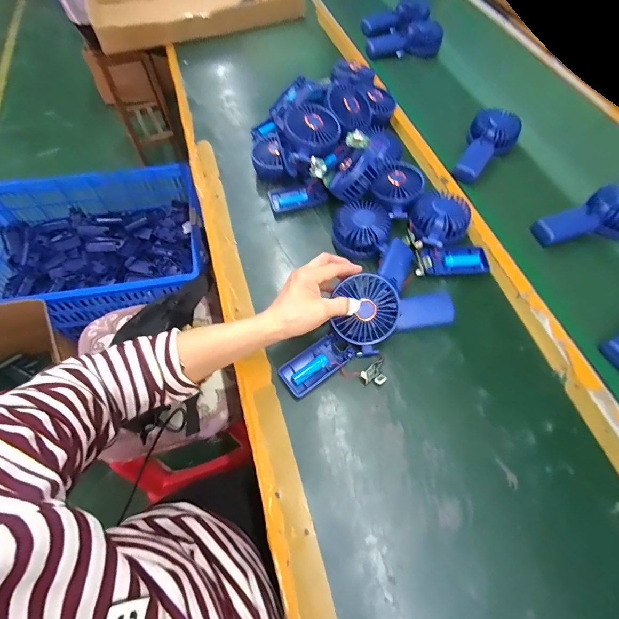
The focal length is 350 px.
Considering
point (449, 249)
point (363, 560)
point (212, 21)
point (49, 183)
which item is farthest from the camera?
point (49, 183)

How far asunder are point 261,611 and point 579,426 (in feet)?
1.347

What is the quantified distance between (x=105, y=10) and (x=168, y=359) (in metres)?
1.198

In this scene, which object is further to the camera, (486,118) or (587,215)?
(486,118)

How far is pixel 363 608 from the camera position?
1.074 ft

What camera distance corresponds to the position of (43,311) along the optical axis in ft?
2.930

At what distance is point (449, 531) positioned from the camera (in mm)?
364

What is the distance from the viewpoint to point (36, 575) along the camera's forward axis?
171 mm

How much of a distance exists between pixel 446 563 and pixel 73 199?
144.3 cm

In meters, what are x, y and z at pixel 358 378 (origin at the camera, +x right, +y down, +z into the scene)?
(0.062, 0.086, 0.436)

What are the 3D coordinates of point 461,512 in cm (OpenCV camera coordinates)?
(16.2, 21.6, 37.2)

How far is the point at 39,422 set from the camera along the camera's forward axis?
251mm

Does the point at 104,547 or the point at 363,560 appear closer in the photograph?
the point at 104,547

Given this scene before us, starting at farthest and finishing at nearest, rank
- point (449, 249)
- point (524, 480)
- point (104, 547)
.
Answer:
point (449, 249), point (524, 480), point (104, 547)

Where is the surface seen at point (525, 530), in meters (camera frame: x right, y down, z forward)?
(0.225, 0.230, 0.363)

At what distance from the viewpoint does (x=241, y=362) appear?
44.9cm

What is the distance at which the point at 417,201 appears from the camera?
1.767 feet

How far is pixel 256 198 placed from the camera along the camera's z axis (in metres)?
0.616

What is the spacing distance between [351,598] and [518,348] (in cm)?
36.0

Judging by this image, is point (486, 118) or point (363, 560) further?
point (486, 118)

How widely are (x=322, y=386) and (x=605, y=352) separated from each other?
0.378 m

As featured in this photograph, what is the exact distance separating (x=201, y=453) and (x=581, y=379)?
1004 mm

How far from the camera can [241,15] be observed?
2.882ft
